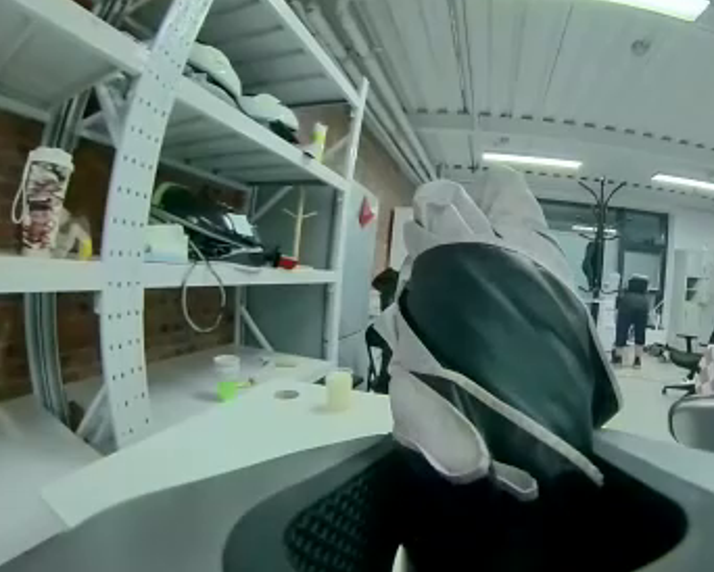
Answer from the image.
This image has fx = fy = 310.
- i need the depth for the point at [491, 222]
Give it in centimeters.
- 10.5 cm
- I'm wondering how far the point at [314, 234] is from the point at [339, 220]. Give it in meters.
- 0.197 m
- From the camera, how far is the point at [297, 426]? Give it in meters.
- 0.595 m
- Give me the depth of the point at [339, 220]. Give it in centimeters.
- 150.7 cm
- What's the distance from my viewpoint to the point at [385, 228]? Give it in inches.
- 156.5 in
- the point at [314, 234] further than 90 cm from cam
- yep
